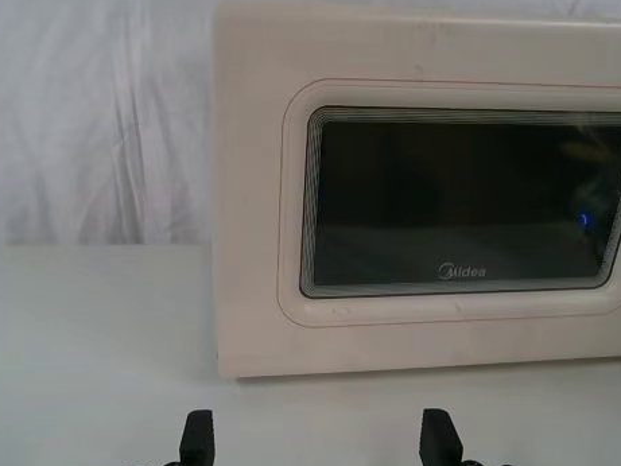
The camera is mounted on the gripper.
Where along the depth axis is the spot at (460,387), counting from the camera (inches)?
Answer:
15.4 in
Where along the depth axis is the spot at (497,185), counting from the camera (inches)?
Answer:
13.9 in
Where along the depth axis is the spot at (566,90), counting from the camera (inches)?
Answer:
12.9 in
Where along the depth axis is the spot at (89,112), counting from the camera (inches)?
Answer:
24.7 in
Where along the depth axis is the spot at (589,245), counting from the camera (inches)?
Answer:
15.1 in
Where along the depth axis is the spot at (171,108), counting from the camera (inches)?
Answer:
25.2 in
